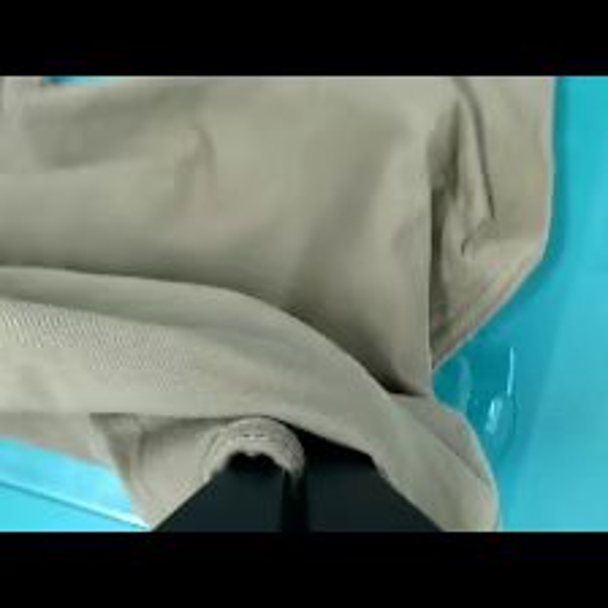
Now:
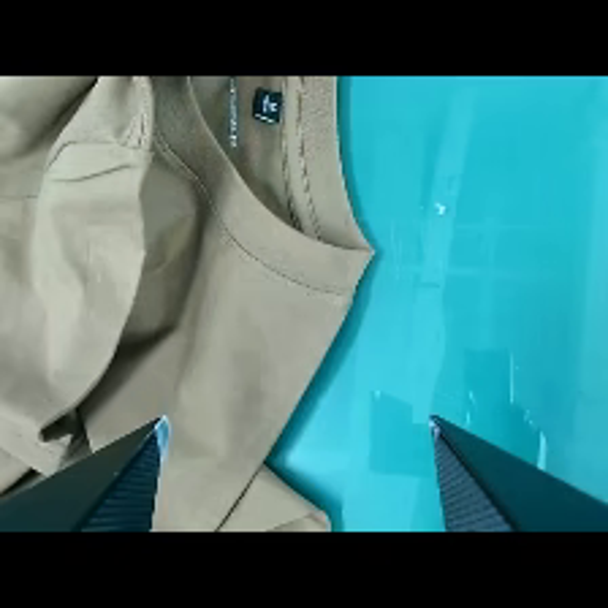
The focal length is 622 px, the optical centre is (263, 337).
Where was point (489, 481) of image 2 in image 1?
on the gripper
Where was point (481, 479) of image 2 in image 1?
on the gripper
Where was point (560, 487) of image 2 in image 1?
on the gripper
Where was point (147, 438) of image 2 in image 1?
on the gripper
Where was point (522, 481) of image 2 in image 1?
on the gripper
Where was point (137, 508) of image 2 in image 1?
on the gripper
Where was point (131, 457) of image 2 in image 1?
on the gripper
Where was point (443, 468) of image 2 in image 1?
on the gripper
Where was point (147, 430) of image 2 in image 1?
on the gripper
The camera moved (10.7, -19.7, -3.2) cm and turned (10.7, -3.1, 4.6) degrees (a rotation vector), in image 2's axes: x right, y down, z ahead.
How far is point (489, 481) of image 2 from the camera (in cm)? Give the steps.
Match in image 1: it moves with the camera, so can't triangulate
Depth ≈ 12.6 cm
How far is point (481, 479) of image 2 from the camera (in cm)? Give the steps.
Match in image 1: it moves with the camera, so can't triangulate
Depth ≈ 13.0 cm
